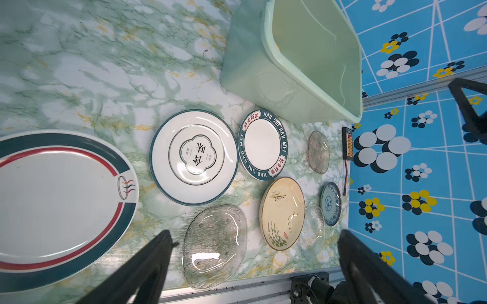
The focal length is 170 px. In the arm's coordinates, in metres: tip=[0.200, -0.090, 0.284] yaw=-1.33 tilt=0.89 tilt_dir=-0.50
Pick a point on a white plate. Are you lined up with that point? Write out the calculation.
White plate: at (193, 158)
Going straight down, the gripper lands at: (153, 190)
Error right in the picture ≈ 0.068 m
Error up in the picture ≈ 0.054 m
Picture right, in the arm's axes = (cos(yaw), sin(yaw)) = (cos(-1.33), sin(-1.33)) = (0.238, -0.971)
Picture up, in the arm's axes = (-sin(yaw), cos(yaw)) = (0.971, 0.238)
Move = error right × picture right + error up × picture up = 0.068 × (0.238, -0.971) + 0.054 × (0.971, 0.238) = (0.069, -0.053) m
New position = tip + move = (0.200, -0.090) + (0.069, -0.053) = (0.269, -0.143) m
Distance to move = √(0.069² + (-0.053)²) = 0.087 m
Lined up (within 0.02 m)? 0.087 ≥ 0.02, so no
